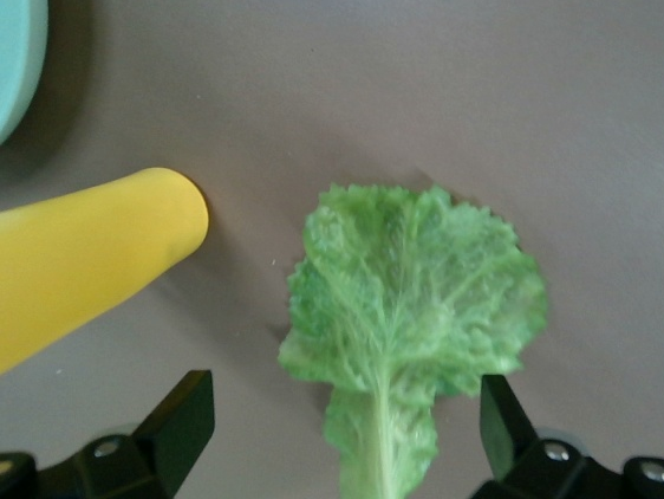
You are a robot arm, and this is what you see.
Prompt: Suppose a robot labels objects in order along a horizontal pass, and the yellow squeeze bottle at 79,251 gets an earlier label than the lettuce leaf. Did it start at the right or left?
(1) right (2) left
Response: 2

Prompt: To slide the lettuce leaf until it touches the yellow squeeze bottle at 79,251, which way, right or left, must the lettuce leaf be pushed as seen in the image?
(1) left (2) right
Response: 1

